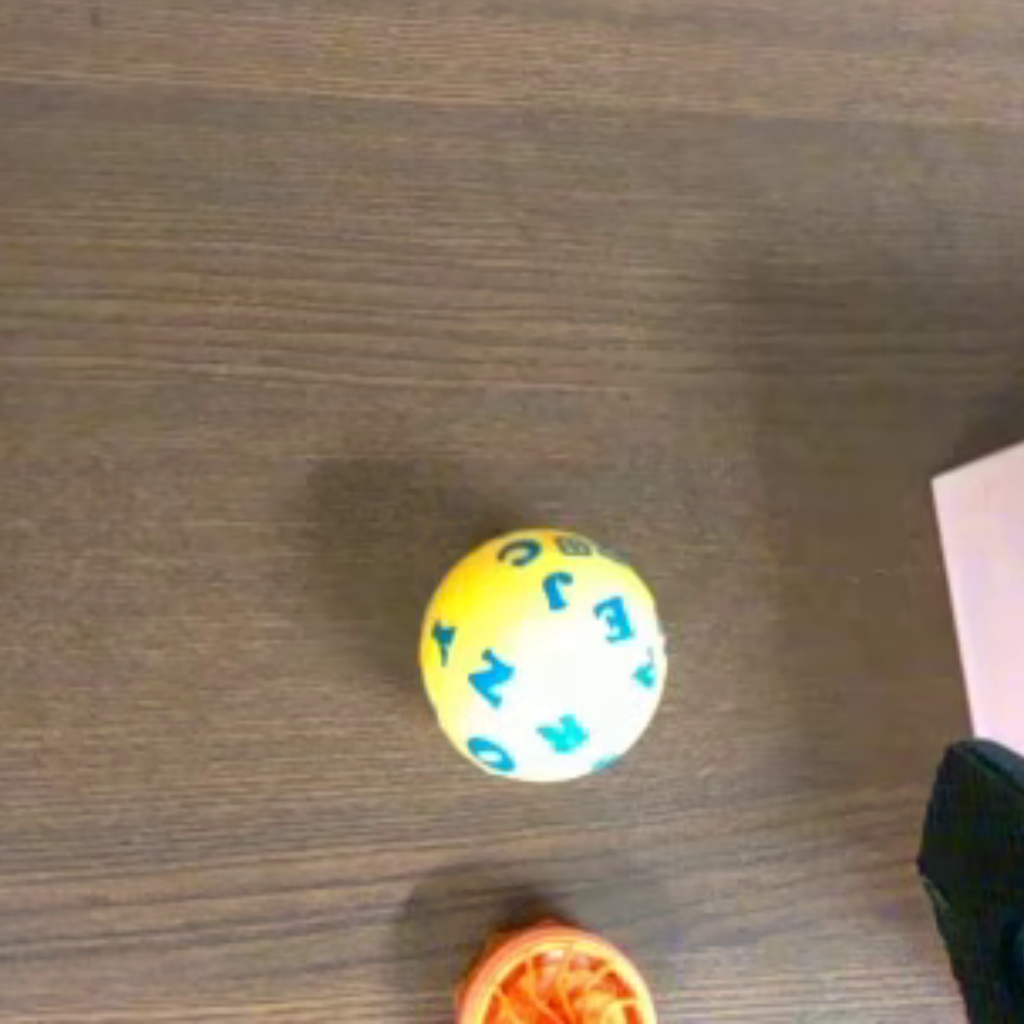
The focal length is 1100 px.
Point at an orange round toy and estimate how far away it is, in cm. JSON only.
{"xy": [554, 971], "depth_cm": 28.9}
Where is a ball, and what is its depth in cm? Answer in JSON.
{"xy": [544, 651], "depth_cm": 27.1}
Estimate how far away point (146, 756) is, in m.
0.313
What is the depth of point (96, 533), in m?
0.328
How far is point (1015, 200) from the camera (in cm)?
40.6
